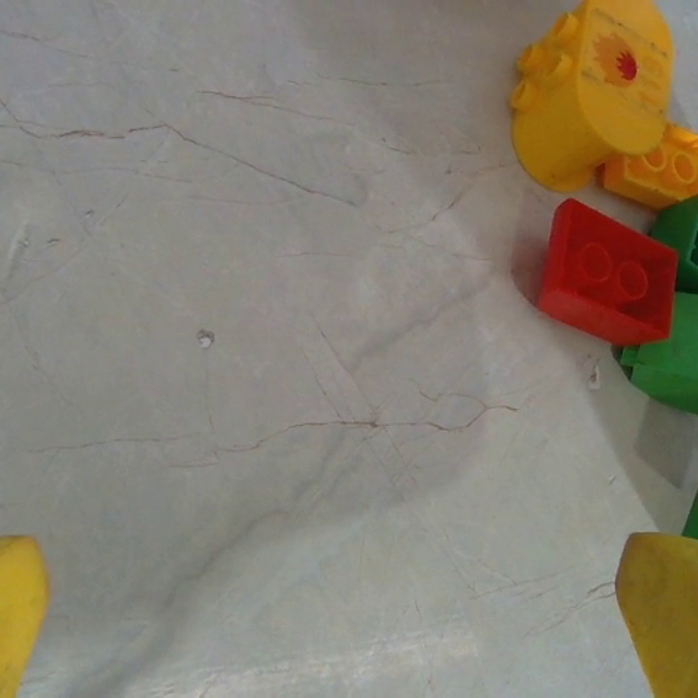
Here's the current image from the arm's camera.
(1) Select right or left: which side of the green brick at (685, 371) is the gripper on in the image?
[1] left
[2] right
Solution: 1
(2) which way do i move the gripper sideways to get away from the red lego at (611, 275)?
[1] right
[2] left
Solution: 2
